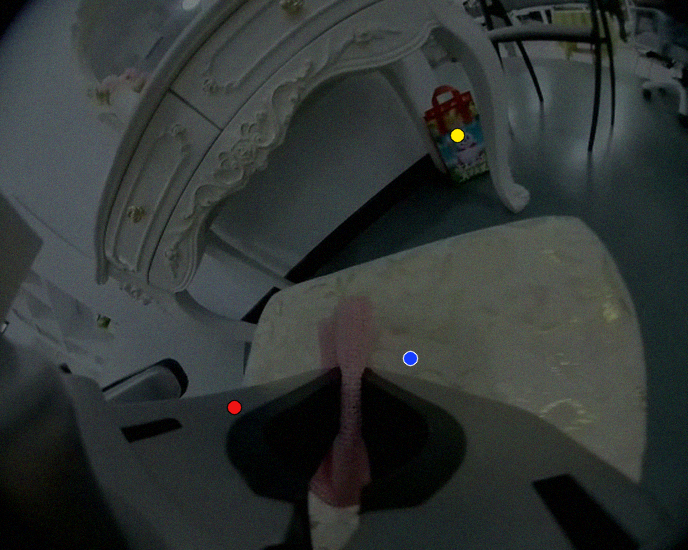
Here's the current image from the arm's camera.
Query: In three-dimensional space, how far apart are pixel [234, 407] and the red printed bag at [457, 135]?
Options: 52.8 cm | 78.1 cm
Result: 78.1 cm
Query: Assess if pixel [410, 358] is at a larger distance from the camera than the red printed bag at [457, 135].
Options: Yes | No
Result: No
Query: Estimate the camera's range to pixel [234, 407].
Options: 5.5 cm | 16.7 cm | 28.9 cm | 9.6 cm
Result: 5.5 cm
